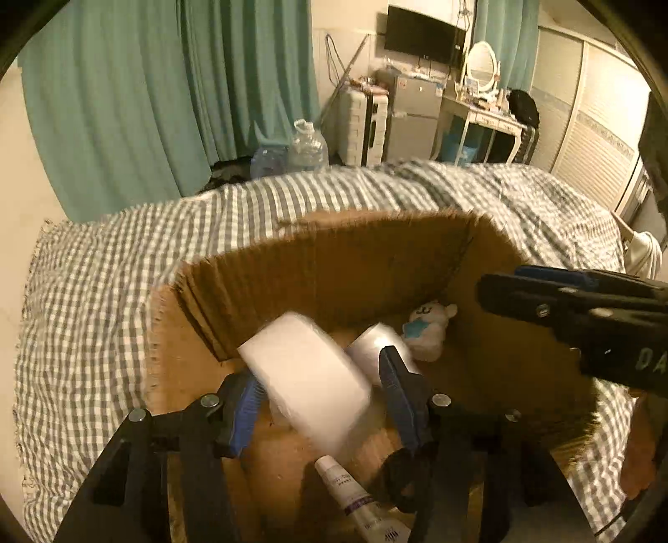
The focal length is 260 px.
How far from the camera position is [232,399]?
86 millimetres

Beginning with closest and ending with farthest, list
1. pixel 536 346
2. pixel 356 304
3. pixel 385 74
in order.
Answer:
pixel 536 346 → pixel 356 304 → pixel 385 74

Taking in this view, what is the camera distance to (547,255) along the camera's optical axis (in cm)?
35.7

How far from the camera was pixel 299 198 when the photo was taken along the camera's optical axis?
0.415m

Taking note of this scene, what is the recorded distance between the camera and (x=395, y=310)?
11.23 inches

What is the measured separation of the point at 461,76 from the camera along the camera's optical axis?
1.427 metres

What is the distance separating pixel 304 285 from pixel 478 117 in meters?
2.122

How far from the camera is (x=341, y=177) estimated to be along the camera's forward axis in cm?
47.0

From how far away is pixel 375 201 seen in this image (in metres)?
0.423

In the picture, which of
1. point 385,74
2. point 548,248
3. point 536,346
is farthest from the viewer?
point 385,74

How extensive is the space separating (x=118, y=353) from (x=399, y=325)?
0.354 m

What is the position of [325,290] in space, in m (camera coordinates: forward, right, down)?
(0.224, -0.003, 0.010)

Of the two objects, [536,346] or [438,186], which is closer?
[536,346]

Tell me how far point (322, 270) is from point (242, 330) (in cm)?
9.3

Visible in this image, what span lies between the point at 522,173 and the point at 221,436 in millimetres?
836

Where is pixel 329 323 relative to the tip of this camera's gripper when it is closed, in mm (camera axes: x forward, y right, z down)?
(134, 1, 12)

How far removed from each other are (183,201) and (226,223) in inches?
5.31

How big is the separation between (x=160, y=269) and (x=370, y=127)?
171.9 centimetres

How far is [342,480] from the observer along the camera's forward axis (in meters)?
0.160

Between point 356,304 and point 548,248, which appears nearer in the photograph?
point 356,304

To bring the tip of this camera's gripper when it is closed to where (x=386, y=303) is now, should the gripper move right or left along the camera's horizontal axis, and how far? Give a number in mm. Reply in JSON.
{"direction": "right", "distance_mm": 63}

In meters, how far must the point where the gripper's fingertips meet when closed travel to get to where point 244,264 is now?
0.085

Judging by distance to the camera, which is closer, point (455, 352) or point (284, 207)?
point (455, 352)

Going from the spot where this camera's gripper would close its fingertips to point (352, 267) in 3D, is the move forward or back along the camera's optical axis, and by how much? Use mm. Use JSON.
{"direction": "forward", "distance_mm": 84}

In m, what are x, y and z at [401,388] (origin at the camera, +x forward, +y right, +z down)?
(0.093, 0.029, 0.044)

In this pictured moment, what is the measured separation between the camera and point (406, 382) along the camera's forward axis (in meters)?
0.096

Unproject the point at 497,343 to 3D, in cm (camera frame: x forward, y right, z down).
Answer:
(21.0, 16.8, 6.5)
